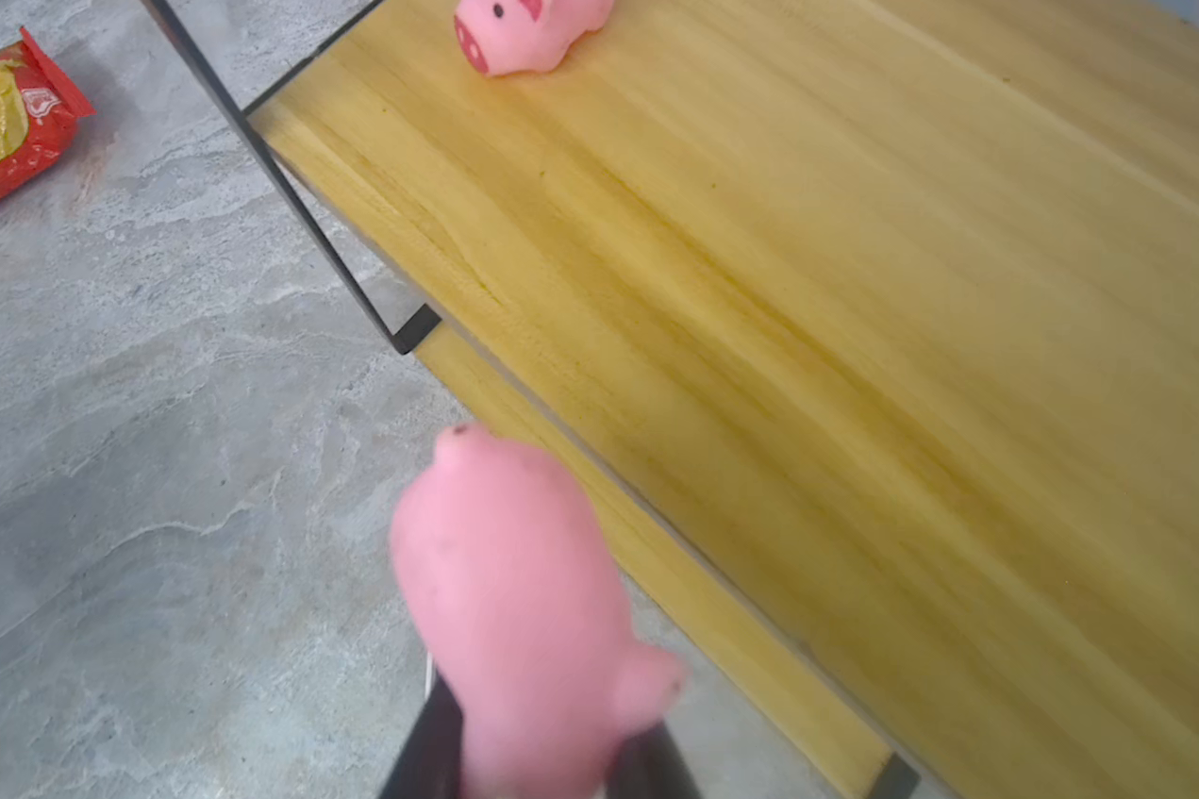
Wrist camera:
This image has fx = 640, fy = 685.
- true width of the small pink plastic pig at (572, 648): 1.1 inches
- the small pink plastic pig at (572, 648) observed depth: 3.2 inches
